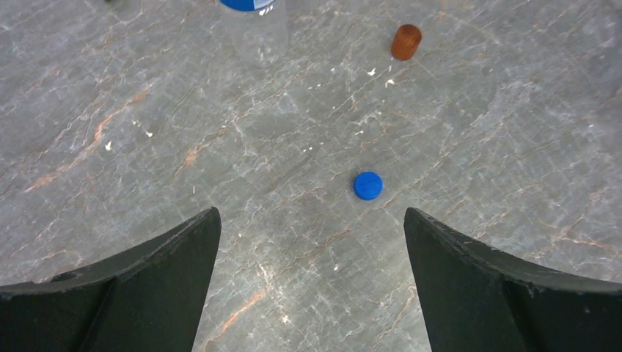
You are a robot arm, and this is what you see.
**Question:** Now determine: the bottle @ (253, 18) or the blue cap @ (368, 182), which is farther from the camera?
**Answer:** blue cap

**Question:** Please work out how wide the blue cap @ (368, 182) is. (in m) Round it.
**Answer:** 0.03

